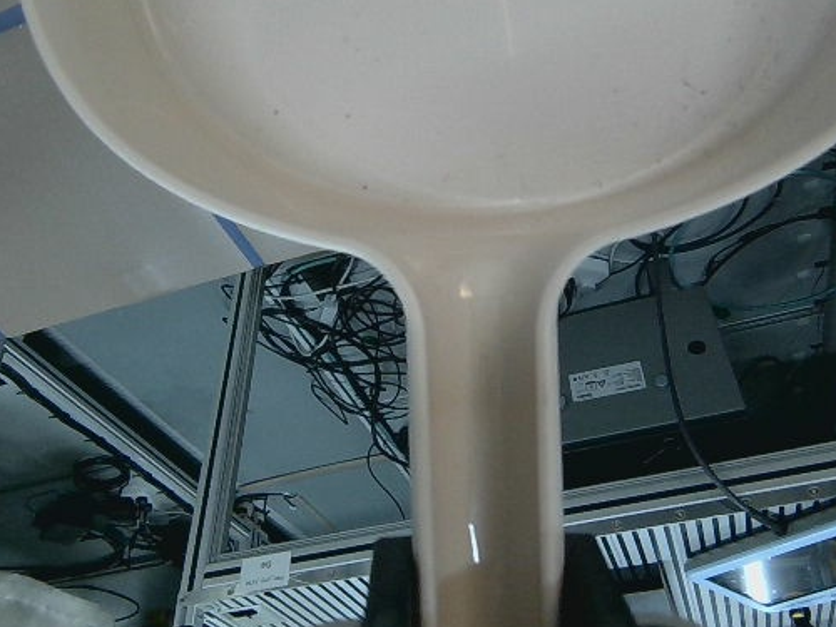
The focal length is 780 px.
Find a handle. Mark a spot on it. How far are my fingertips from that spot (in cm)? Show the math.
Where the fingertips would meet: pixel (483, 582), depth ≈ 16.0 cm
Handle: pixel (480, 306), depth ≈ 17.0 cm
Forward = object depth - fingertip depth = 17.0 - 16.0 = 1.0 cm
Right of the fingertips ≈ 0.0 cm
Down from the fingertips ≈ -5.7 cm
Distance = √(forward² + right² + down²) = √(1.0² + 0.0² + (-5.7)²) = 5.8 cm
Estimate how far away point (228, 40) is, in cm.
22.2
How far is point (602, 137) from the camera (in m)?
0.220
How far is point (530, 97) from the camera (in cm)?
22.4
